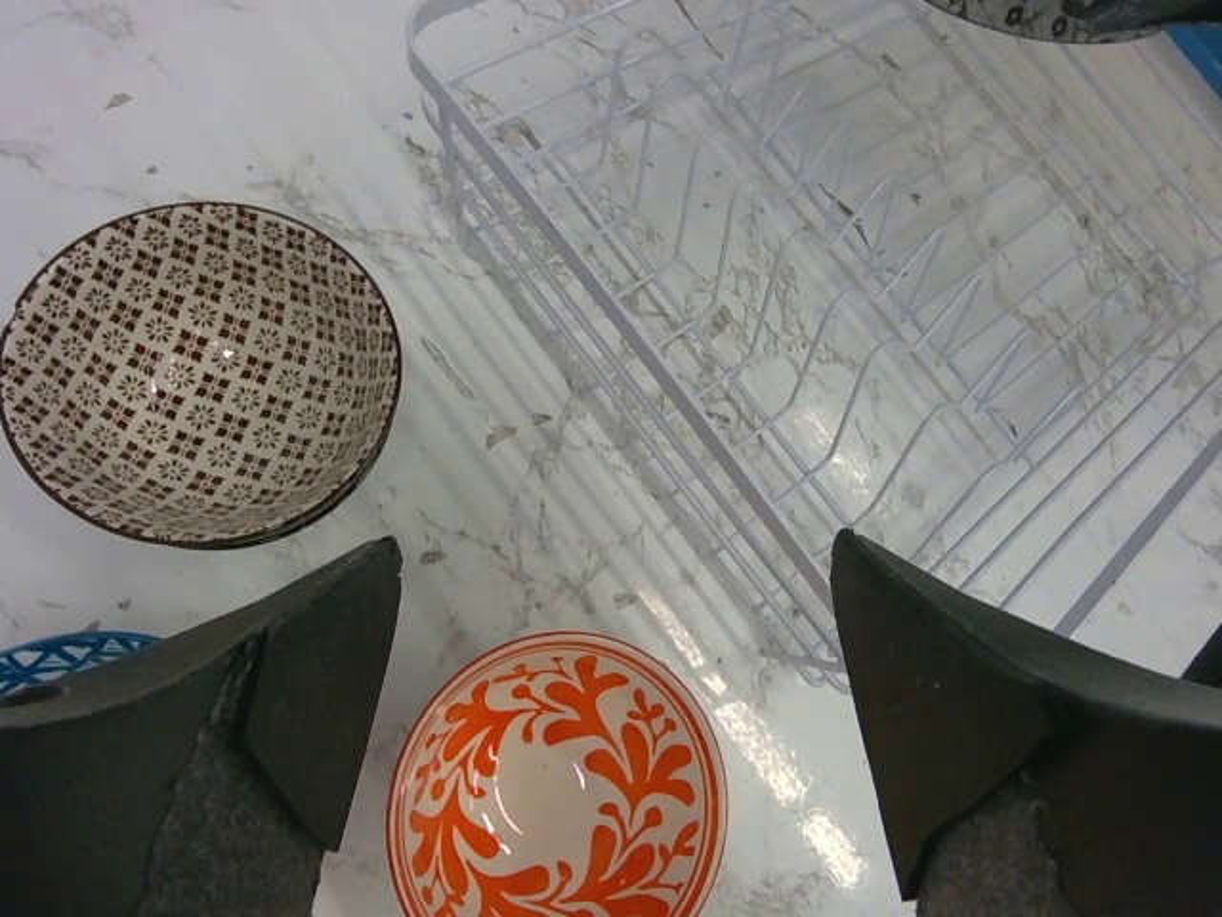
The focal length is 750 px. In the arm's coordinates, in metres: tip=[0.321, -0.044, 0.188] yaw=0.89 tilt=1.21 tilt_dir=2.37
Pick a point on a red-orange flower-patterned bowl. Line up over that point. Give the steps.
Red-orange flower-patterned bowl: pixel (558, 788)
Spot straight below the gripper: (525, 635)
Error right in the image: about 0.014 m
Error up in the image: about -0.058 m
Image right, in the arm's axes = (cos(yaw), sin(yaw)) = (cos(0.89), sin(0.89)) = (0.629, 0.777)
Image up, in the arm's axes = (-sin(yaw), cos(yaw)) = (-0.777, 0.629)
Move = error right * image right + error up * image up = 0.014 * (0.629, 0.777) + (-0.058) * (-0.777, 0.629) = (0.054, -0.026) m
Goal = tip + move = (0.321, -0.044) + (0.054, -0.026) = (0.375, -0.070) m
Length of the move = sqrt(0.054^2 + (-0.026)^2) = 0.060 m
Already lined up (within 0.02 m)? 0.060 >= 0.02, so no
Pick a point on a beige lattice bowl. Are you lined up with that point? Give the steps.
Beige lattice bowl: pixel (201, 362)
Spot straight below the gripper: (525, 635)
Error right in the image: about -0.129 m
Error up in the image: about 0.096 m
Image right, in the arm's axes = (cos(yaw), sin(yaw)) = (cos(0.89), sin(0.89)) = (0.629, 0.777)
Image up, in the arm's axes = (-sin(yaw), cos(yaw)) = (-0.777, 0.629)
Move = error right * image right + error up * image up = -0.129 * (0.629, 0.777) + 0.096 * (-0.777, 0.629) = (-0.156, -0.040) m
Goal = tip + move = (0.321, -0.044) + (-0.156, -0.040) = (0.165, -0.084) m
Length of the move = sqrt((-0.156)^2 + (-0.040)^2) = 0.161 m
Lined up (within 0.02 m)? 0.161 >= 0.02, so no
